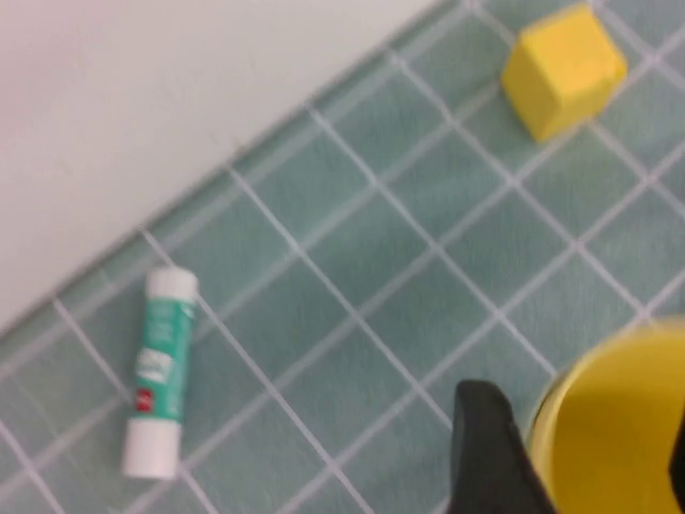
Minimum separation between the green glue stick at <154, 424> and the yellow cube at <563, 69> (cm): 17.1
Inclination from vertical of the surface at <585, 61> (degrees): 86
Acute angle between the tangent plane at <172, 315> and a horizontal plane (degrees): 30
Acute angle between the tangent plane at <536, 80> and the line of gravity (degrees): 3
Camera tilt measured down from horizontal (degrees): 72
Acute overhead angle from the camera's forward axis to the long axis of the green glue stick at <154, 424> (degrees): 4
